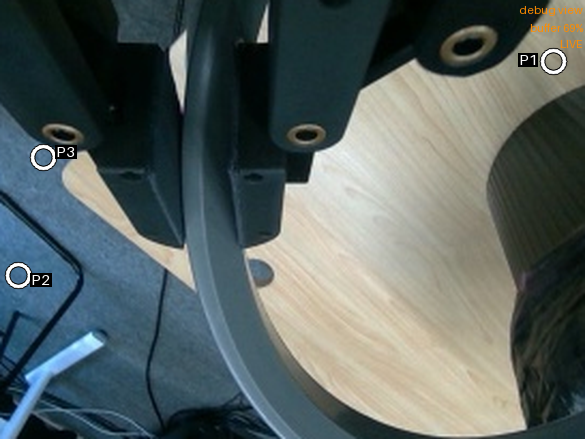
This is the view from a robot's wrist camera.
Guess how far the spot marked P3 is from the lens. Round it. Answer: 1.22 m
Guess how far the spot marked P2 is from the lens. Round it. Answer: 1.49 m
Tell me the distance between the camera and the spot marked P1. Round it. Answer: 0.42 m
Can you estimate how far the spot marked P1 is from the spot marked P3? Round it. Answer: 1.20 m
